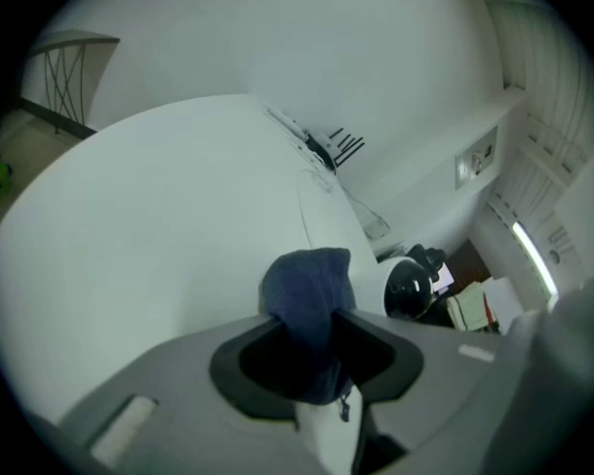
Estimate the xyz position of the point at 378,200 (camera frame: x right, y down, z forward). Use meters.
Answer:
(0.629, -0.290, 1.017)

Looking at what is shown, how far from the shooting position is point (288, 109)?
0.669m

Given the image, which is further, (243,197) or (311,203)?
(311,203)

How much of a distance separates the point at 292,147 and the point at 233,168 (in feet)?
1.169

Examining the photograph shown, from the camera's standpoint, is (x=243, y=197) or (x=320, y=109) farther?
(x=320, y=109)

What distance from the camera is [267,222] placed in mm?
172

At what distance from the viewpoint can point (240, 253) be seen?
12.5cm

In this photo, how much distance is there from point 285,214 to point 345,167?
0.962m

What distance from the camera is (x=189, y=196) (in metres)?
0.115

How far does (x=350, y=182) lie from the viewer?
106.2cm

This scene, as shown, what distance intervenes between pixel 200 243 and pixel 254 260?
0.157 ft

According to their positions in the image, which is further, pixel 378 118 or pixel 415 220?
pixel 415 220

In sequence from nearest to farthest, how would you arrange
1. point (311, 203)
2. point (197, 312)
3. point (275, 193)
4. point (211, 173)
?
1. point (197, 312)
2. point (211, 173)
3. point (275, 193)
4. point (311, 203)

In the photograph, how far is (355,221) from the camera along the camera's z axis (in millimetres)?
478

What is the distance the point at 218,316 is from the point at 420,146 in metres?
1.429

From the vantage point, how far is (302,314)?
0.094 meters

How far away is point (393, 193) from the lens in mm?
945

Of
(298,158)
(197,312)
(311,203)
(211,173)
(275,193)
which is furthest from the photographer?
(298,158)

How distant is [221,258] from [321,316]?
0.087 m

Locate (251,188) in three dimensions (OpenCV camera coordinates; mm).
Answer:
(-60, -64, 184)

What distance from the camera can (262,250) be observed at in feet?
0.476

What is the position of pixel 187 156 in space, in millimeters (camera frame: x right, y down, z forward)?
(-124, -90, 133)

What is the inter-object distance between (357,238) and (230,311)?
369 mm
